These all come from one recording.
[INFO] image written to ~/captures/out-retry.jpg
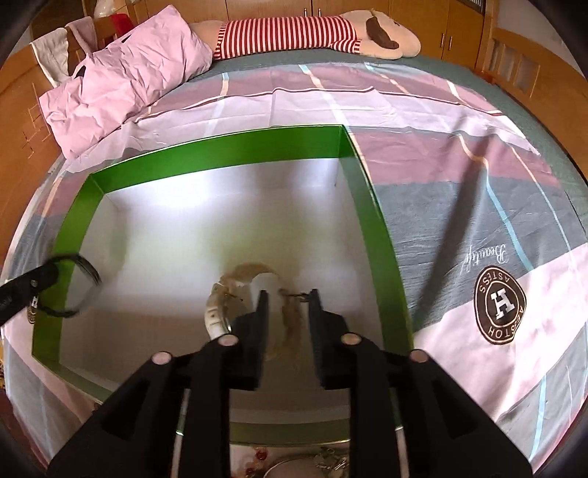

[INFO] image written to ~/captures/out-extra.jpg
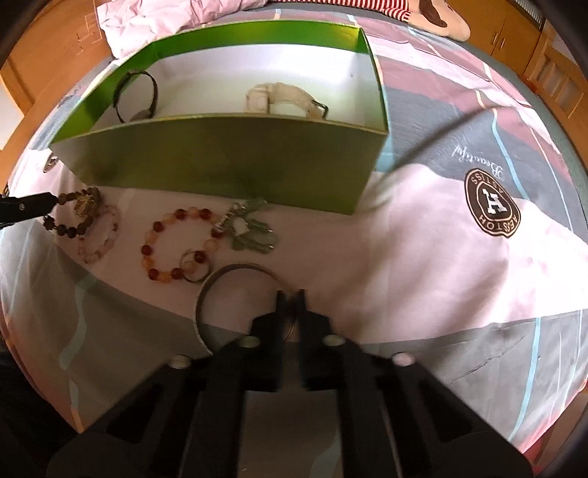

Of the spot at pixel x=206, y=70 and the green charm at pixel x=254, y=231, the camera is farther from the spot at pixel x=206, y=70.
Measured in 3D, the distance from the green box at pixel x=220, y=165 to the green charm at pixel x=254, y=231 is 4.6 cm.
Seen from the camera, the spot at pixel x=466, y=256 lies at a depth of 13.4 cm.
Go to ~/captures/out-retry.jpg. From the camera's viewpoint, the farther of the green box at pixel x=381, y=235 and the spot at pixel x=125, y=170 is the spot at pixel x=125, y=170.
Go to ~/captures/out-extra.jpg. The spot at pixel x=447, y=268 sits 13.2 cm from the camera.
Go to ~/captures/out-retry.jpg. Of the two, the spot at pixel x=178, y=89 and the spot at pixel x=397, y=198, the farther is the spot at pixel x=178, y=89.
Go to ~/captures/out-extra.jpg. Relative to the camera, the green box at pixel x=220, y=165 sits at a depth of 12.0 cm.
